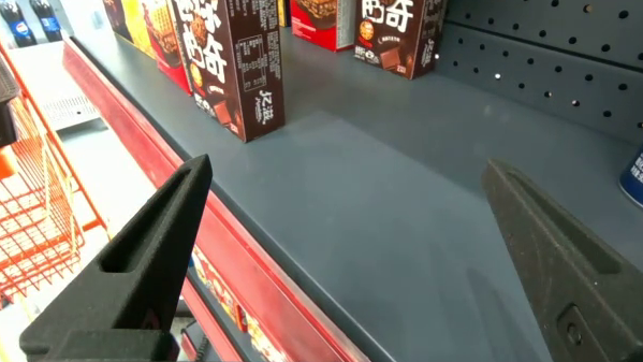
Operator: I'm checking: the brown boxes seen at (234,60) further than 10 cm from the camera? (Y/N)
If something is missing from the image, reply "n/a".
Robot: Y
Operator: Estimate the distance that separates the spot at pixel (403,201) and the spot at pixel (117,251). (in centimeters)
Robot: 22 cm
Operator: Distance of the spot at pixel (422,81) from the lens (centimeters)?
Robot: 43 cm
